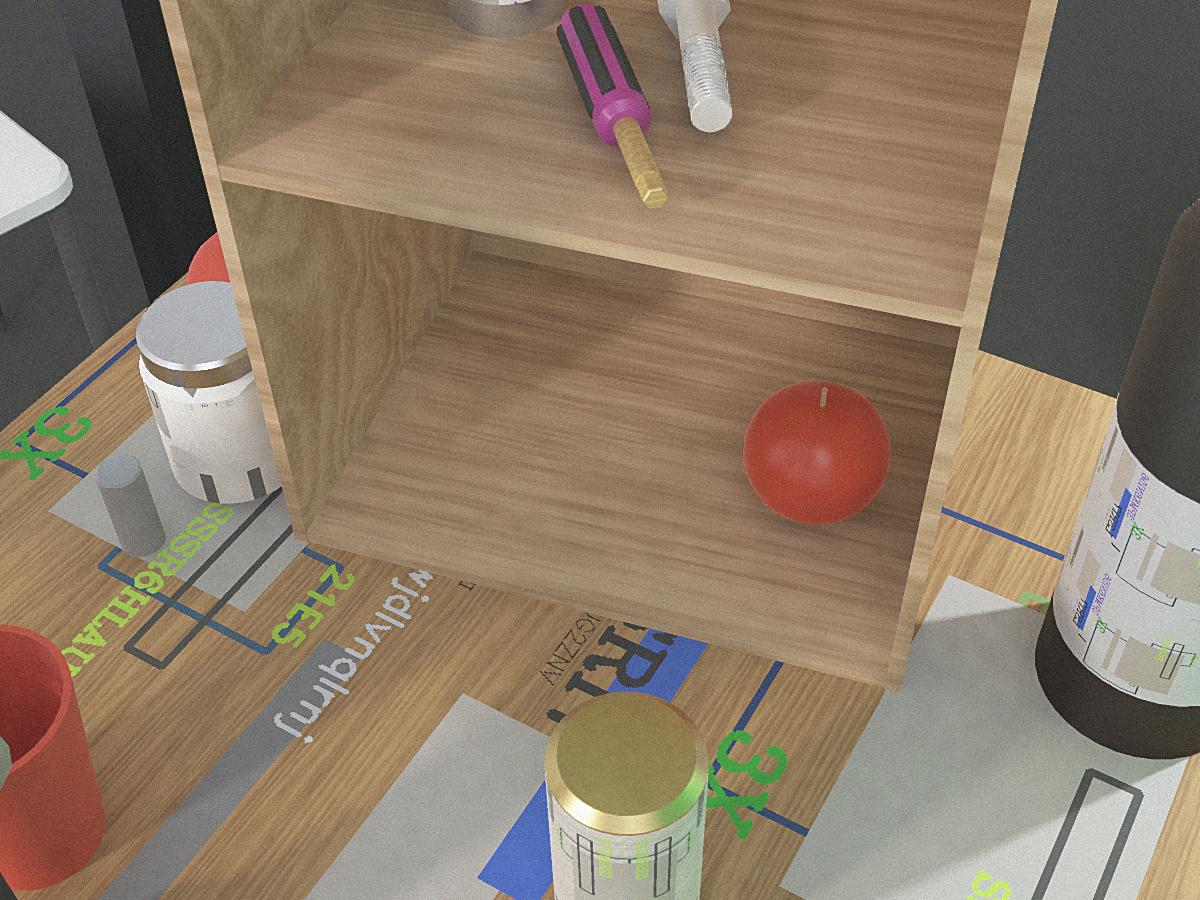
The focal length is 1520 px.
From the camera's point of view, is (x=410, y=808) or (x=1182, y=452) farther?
(x=410, y=808)

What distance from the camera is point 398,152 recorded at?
56.9 cm

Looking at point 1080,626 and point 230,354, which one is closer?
point 1080,626

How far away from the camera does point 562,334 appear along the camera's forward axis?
0.812 metres

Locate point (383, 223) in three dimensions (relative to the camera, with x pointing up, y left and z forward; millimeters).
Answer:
(108, 104, 728)

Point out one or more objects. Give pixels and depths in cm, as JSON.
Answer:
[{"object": "jar", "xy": [206, 394], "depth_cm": 68.5}, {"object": "cylinder", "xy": [130, 505], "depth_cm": 69.3}]

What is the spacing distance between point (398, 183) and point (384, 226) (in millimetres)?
177

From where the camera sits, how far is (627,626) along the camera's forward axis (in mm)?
688

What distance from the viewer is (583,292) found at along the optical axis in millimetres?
835

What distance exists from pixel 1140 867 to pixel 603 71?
0.376 m

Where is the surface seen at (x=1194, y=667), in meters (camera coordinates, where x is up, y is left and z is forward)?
(-0.084, -0.230, 0.589)

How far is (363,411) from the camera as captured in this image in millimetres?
755

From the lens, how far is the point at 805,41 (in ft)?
2.022

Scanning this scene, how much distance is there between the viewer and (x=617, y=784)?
481 mm

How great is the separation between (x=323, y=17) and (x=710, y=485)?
0.281 meters

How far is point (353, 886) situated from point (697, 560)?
8.42 inches

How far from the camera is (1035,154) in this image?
2382 mm

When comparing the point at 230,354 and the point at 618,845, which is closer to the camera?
the point at 618,845
